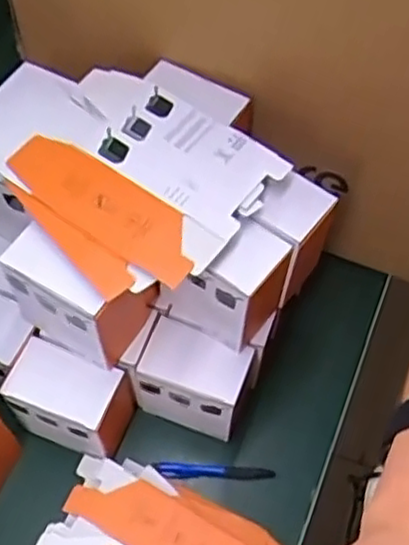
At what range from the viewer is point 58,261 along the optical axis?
56.7 centimetres

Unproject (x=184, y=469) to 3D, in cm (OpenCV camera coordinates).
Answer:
(-2.0, 19.8, 70.1)

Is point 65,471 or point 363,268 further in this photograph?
point 363,268

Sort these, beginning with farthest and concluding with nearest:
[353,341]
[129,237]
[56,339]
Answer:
[353,341], [56,339], [129,237]

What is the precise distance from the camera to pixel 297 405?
2.383 feet

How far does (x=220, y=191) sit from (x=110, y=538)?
1.079 feet

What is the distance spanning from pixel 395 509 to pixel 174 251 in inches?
11.15

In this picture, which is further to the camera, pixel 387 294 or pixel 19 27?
pixel 387 294

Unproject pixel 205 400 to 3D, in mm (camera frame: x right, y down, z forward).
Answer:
(1, 119, 650)

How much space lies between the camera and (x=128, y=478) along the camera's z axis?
0.675m

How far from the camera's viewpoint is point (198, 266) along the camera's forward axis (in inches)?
21.97

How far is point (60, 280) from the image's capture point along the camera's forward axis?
565 mm

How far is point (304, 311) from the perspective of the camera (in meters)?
0.765

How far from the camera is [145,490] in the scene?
0.660 m

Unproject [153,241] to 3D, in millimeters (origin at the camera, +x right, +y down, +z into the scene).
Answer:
(-40, -24, 558)

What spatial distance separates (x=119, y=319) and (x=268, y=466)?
8.37 inches

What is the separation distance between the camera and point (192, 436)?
0.733m

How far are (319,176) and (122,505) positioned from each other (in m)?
0.376

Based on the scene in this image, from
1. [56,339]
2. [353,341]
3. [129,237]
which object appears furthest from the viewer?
[353,341]

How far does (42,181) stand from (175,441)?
309mm

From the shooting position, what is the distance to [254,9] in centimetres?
63.1

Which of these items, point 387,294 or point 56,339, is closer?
point 56,339

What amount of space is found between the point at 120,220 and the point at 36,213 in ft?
0.224
